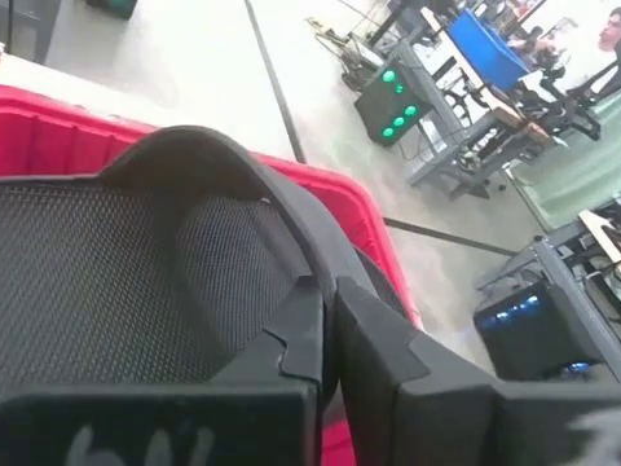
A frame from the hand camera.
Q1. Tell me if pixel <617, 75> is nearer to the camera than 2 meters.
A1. No.

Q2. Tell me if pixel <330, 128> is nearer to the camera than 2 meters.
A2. No.

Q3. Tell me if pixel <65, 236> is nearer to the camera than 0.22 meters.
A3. Yes.

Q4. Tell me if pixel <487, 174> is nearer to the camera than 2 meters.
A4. No.

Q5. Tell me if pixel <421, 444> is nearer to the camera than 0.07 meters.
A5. Yes.

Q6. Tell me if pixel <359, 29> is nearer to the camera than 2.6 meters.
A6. No.

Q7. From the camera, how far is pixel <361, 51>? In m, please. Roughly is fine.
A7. About 4.1 meters.

